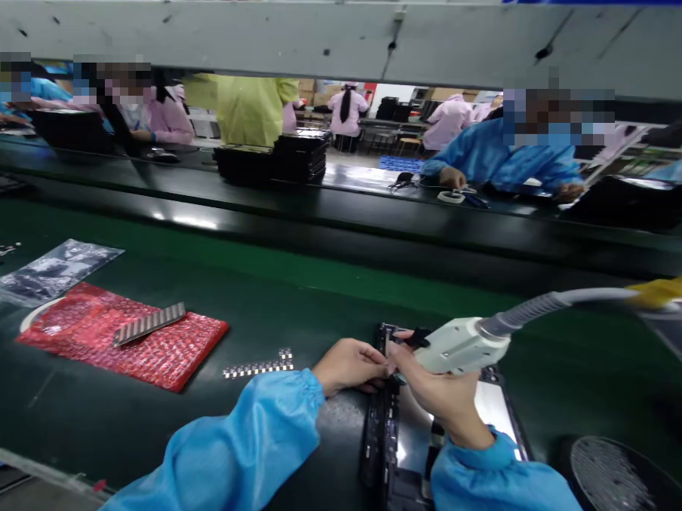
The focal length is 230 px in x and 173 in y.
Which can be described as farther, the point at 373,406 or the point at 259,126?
the point at 259,126

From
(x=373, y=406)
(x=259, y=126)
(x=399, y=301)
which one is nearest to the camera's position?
(x=373, y=406)

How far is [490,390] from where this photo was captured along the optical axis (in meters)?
0.338

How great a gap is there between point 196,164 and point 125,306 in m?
0.953

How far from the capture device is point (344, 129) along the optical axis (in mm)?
3291

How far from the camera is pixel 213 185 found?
87.7 centimetres

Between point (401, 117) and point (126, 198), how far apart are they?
3707mm

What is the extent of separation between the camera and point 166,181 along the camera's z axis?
88.1 centimetres

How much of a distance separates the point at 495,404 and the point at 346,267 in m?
0.374

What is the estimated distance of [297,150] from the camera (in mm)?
825

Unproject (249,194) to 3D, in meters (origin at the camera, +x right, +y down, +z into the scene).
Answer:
(-0.353, -0.312, 0.867)

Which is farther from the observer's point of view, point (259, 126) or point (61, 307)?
point (259, 126)

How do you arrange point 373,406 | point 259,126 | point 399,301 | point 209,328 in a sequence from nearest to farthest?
point 373,406, point 209,328, point 399,301, point 259,126

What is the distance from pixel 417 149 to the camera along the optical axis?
11.516ft

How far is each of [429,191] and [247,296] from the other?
3.089ft

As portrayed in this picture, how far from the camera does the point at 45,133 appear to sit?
0.906 m

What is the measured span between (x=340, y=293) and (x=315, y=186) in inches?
27.07

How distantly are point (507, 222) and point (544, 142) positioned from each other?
18.83 inches

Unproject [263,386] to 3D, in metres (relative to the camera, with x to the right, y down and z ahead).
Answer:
(-0.088, 0.196, 0.254)

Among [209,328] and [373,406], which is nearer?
[373,406]

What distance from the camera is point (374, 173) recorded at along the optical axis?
1122 millimetres

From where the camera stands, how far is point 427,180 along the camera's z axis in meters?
1.147

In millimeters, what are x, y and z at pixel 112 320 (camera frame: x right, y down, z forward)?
(-383, 146, 349)
